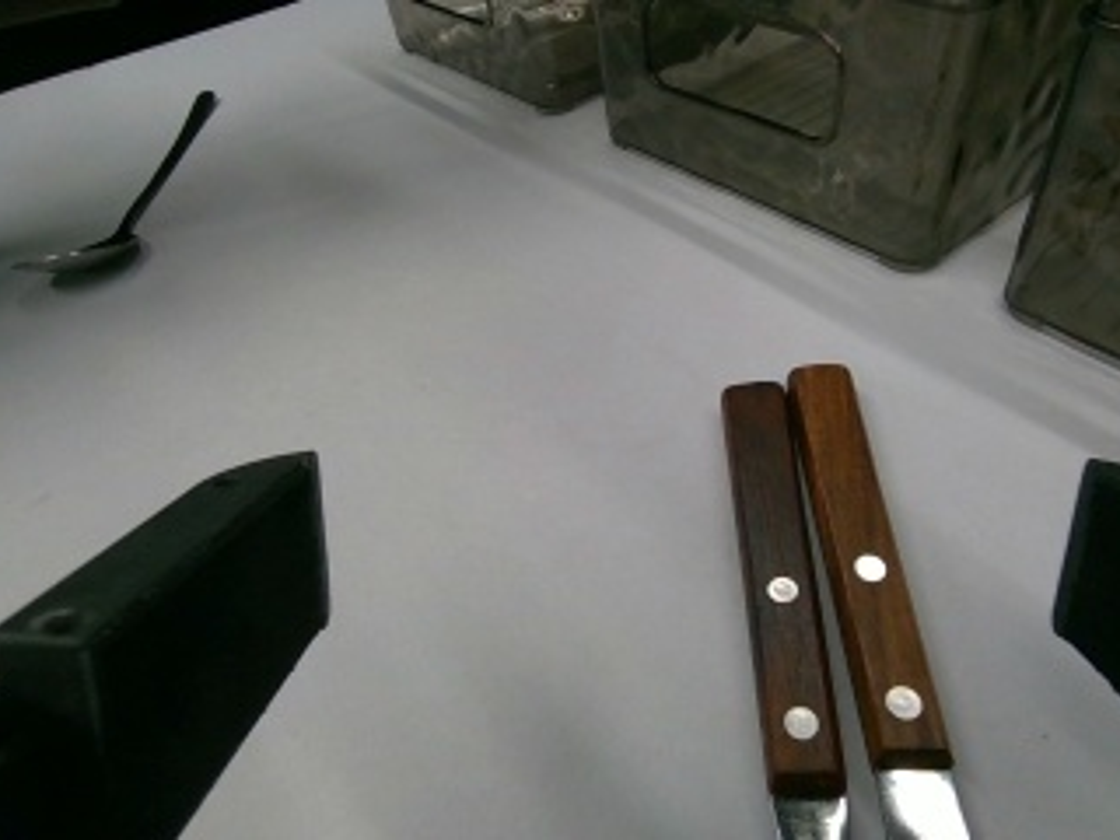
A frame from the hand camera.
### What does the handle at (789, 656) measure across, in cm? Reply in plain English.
In reality, the handle at (789, 656) is 1.3 cm wide.

